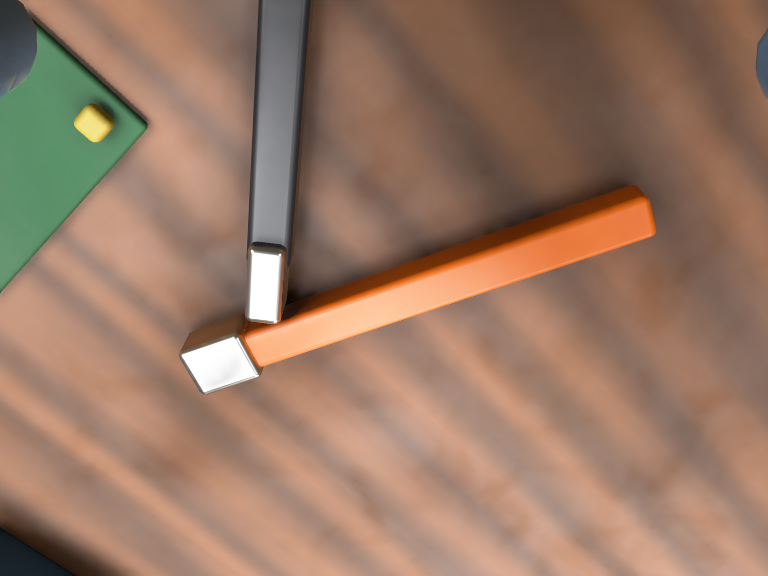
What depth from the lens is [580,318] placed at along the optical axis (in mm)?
212

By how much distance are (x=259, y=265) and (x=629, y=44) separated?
10.9 centimetres

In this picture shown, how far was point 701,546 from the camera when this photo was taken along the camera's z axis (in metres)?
0.251

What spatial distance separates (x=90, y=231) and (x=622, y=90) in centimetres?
14.8

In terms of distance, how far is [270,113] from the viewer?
175mm

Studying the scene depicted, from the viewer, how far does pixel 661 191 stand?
19.4 centimetres

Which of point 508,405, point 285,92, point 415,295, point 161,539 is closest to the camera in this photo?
point 285,92

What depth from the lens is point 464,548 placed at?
0.253 m

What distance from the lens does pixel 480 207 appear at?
0.197 metres

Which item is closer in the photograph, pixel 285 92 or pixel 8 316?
pixel 285 92

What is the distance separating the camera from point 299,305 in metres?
0.205

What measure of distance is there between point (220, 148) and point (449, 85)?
6.2 cm

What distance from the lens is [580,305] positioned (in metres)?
0.210

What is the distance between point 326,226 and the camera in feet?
0.657

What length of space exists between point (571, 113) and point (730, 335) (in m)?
0.085

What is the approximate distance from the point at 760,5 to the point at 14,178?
0.637 feet

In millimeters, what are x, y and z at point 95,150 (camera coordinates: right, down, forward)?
(-76, -36, 188)

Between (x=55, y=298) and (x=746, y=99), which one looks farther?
(x=55, y=298)

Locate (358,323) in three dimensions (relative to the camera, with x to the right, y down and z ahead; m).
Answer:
(-0.007, 0.010, 0.200)

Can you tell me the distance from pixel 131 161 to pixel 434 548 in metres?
0.164

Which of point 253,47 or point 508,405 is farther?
point 508,405

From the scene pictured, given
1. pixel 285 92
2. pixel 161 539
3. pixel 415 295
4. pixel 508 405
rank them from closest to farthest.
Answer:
pixel 285 92 → pixel 415 295 → pixel 508 405 → pixel 161 539

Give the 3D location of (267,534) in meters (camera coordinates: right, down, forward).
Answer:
(-0.041, 0.086, 0.251)
